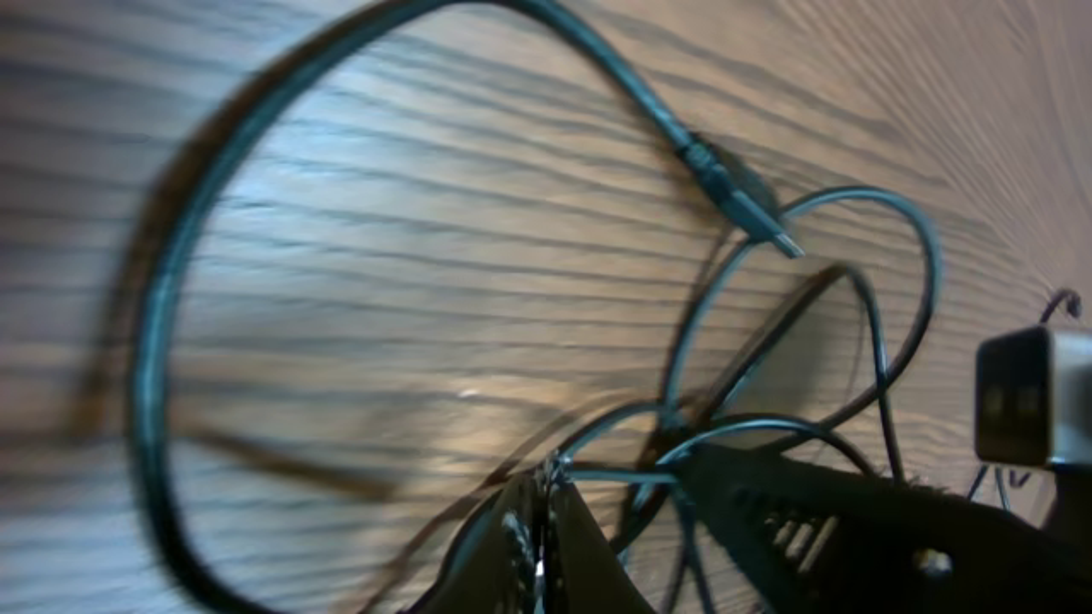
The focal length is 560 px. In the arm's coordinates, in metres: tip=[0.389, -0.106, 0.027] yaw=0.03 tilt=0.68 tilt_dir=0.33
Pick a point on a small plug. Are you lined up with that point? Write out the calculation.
Small plug: at (729, 181)
Where the gripper would land if it went straight down: (441, 422)
Offset right in the image ~ 0.088 m
Offset up in the image ~ 0.051 m
Image right, in the arm's axes = (cos(yaw), sin(yaw)) = (cos(0.03), sin(0.03)) = (1.000, 0.030)
Image up, in the arm's axes = (-sin(yaw), cos(yaw)) = (-0.030, 1.000)
Move = offset right * image right + offset up * image up = 0.088 * (1.000, 0.030) + 0.051 * (-0.030, 1.000) = (0.086, 0.054) m
Target = tip + move = (0.389, -0.106) + (0.086, 0.054) = (0.475, -0.052) m
Distance to move = sqrt(0.086**2 + 0.054**2) = 0.102 m
Lined up (within 0.02 m)? 0.102 >= 0.02, so no
